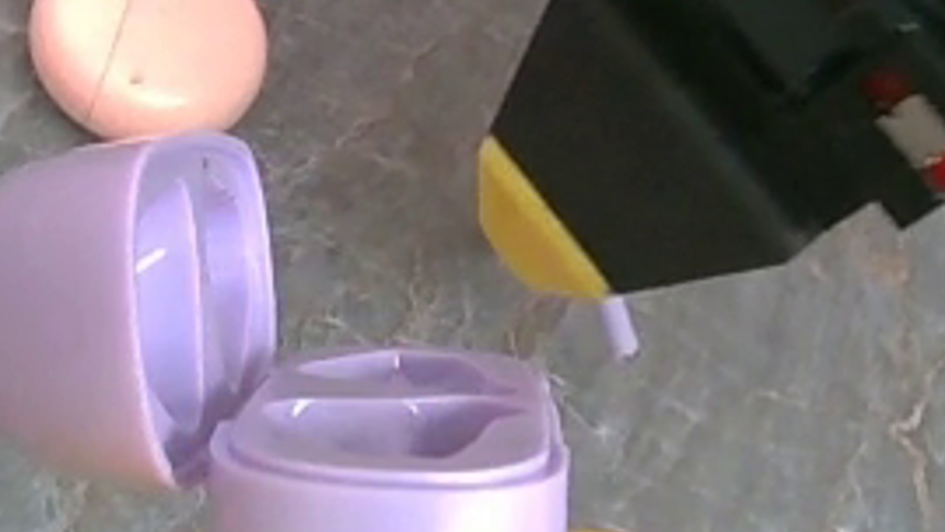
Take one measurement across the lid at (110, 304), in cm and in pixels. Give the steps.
Physical span ≈ 1.9 cm
Opposite edges: (110, 145), (110, 481)
Apparent span = 481 − 145 = 336 px
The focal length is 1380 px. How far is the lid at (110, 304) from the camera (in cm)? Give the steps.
Distance from the camera = focal length × physical span / apparent span = 1380 × 1.9 / 336 = 7.8 cm
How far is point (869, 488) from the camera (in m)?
0.306
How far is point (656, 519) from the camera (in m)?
0.282
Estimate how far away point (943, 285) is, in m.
0.351
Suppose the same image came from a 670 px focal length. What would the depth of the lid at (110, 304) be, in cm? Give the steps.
Distance from the camera = focal length × physical span / apparent span = 670 × 1.9 / 336 = 3.8 cm
